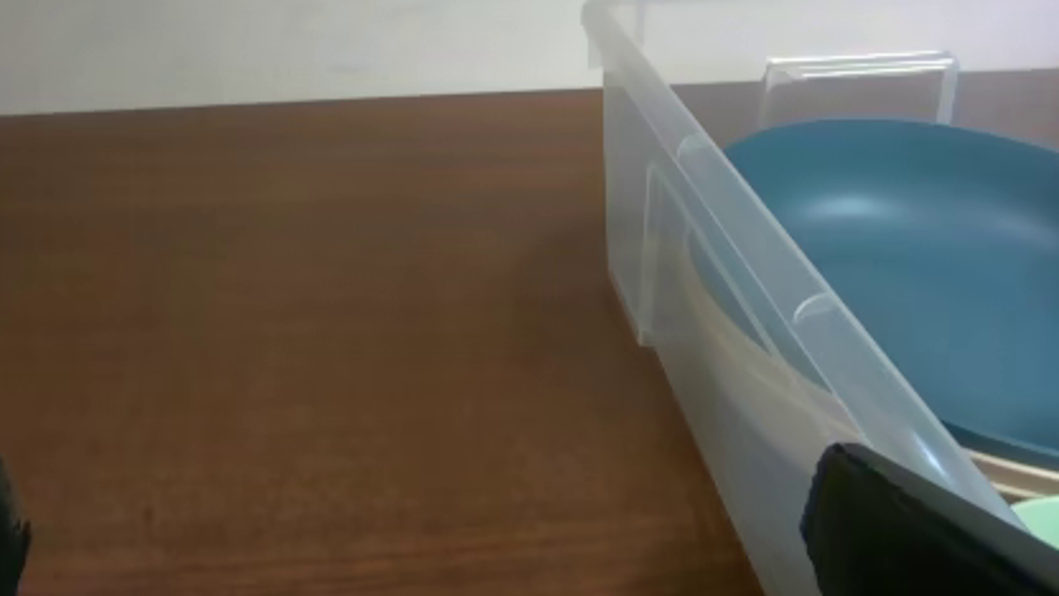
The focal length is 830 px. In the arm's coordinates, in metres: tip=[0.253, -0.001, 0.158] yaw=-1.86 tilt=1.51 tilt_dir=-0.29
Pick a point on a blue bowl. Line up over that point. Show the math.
Blue bowl: at (1034, 278)
Where the gripper would land: below the image
Offset right in the image ≈ 0.258 m
Offset up in the image ≈ 0.221 m
Image right, in the arm's axes = (cos(yaw), sin(yaw)) = (cos(-1.86), sin(-1.86)) = (-0.285, -0.958)
Image up, in the arm's axes = (-sin(yaw), cos(yaw)) = (0.958, -0.285)
Move = offset right × image right + offset up × image up = 0.258 × (-0.285, -0.958) + 0.221 × (0.958, -0.285) = (0.138, -0.310) m
Target = tip + move = (0.253, -0.001) + (0.138, -0.310) = (0.391, -0.311) m
Distance to move = √(0.138² + (-0.310)²) = 0.339 m
Lined up already (within 0.02 m)? 0.339 ≥ 0.02, so no
